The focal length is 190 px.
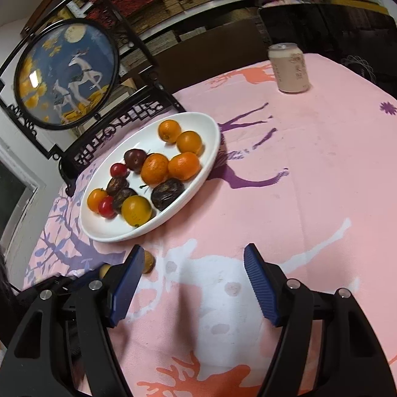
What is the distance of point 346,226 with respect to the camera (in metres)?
0.12

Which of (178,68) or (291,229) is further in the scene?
(178,68)

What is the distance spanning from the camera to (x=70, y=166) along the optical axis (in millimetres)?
459

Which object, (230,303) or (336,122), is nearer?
(230,303)

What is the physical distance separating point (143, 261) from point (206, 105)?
349 millimetres

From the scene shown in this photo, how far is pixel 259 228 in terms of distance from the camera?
0.16 m

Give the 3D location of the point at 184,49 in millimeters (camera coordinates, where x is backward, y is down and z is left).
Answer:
(-821, -854, 74)

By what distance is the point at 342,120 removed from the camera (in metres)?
0.18

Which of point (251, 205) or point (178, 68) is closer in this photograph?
point (251, 205)

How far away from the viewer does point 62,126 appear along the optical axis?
373 mm

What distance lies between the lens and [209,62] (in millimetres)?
868

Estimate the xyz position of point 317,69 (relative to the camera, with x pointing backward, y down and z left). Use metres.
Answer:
(-0.291, -0.299, -0.276)

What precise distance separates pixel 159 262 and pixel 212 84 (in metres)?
0.46

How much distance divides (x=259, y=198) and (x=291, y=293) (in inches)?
4.84

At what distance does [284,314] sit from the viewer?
0.06 meters

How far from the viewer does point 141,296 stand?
6.78 inches

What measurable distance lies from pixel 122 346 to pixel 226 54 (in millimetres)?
1193
